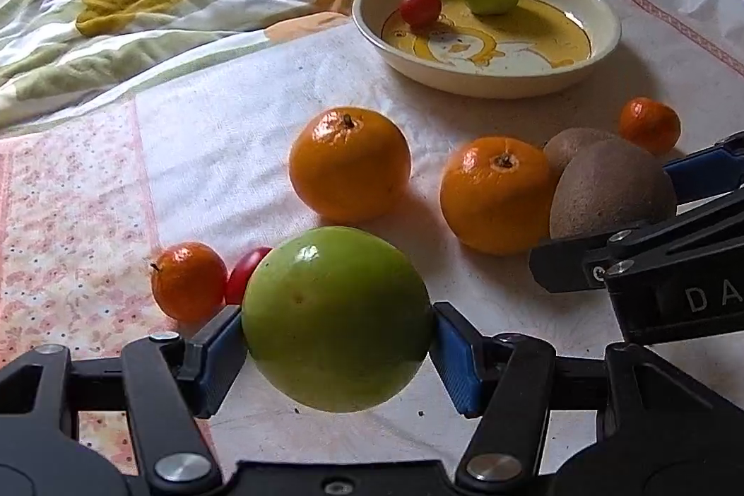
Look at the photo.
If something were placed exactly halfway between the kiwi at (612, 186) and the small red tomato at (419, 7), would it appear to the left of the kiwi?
yes
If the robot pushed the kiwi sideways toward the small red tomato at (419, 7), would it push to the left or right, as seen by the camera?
left
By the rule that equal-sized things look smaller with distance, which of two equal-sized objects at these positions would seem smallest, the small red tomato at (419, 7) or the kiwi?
the small red tomato
